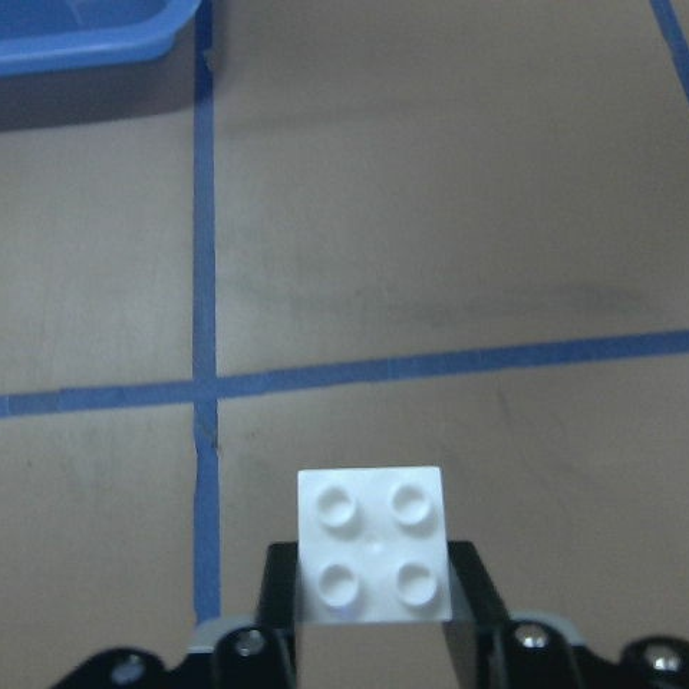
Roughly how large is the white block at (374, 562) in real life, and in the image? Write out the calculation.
Physical span ≈ 3.1 cm
Edges: (372, 469), (376, 621)
Span in pixels = √((376 − 372)² + (621 − 469)²) = 152 px
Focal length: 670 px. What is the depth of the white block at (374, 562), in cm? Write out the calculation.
Depth = focal length × physical span ÷ span in pixels = 670 × 3.1 ÷ 152 = 13.7 cm
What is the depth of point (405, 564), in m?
0.140
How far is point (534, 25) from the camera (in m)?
0.343
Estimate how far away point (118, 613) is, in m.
0.244
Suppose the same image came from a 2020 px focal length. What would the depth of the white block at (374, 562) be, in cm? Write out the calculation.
Depth = focal length × physical span ÷ span in pixels = 2020 × 3.1 ÷ 152 = 41.2 cm
